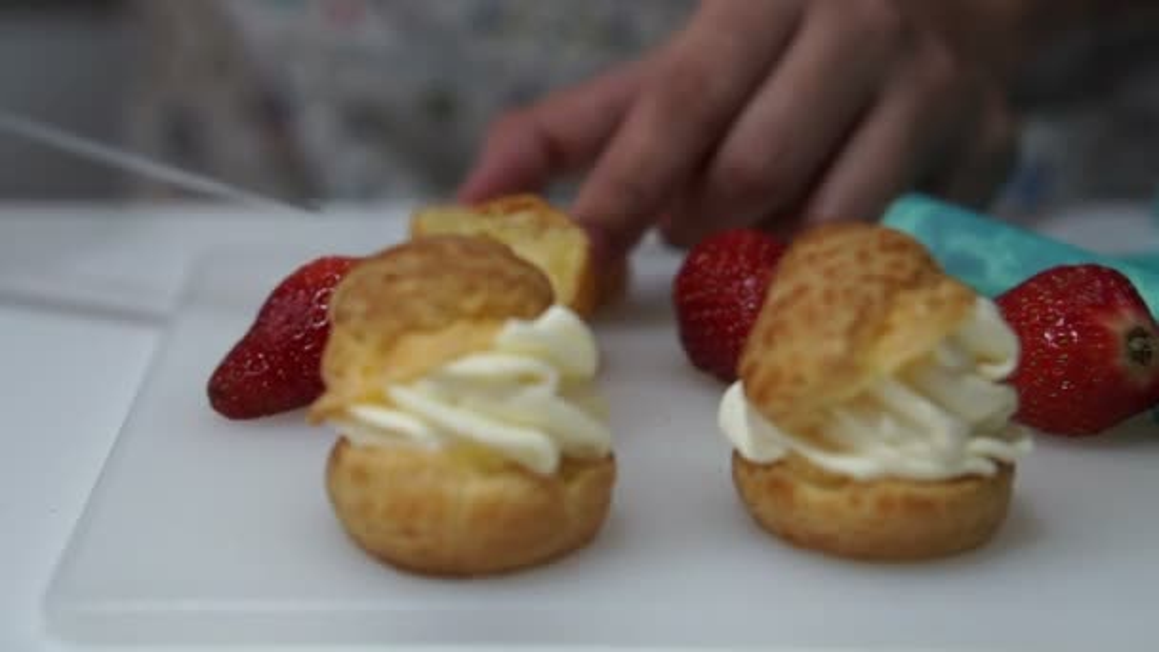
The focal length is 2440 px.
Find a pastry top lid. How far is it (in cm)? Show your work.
Location: (422, 313)
Edge pixels: (323, 363), (525, 262)
Size in the image = √((525 - 323)² + (363 - 262)²) = 226 px
True size ≈ 4.2 cm
Depth = focal length × true size / size in the image = 2440 × 4.2 / 226 = 45.3 cm
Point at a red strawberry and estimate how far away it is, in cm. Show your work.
Location: (281, 347)
Edge pixels: (235, 418), (338, 256)
Size in the image = √((338 - 235)² + (418 - 256)²) = 192 px
True size ≈ 4.1 cm
Depth = focal length × true size / size in the image = 2440 × 4.1 / 192 = 52.1 cm
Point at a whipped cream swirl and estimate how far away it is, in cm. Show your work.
Location: (502, 399)
Edge pixels: (334, 426), (593, 382)
Size in the image = √((593 - 334)² + (426 - 382)²) = 263 px
True size ≈ 4.8 cm
Depth = focal length × true size / size in the image = 2440 × 4.8 / 263 = 44.5 cm
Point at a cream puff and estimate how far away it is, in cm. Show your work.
Location: (464, 412)
Edge pixels: (414, 241), (509, 569)
Size in the image = √((509 - 414)² + (569 - 241)²) = 341 px
True size ≈ 6.3 cm
Depth = focal length × true size / size in the image = 2440 × 6.3 / 341 = 45.1 cm
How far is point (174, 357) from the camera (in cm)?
56.2
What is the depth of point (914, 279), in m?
0.458
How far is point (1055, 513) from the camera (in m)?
0.484
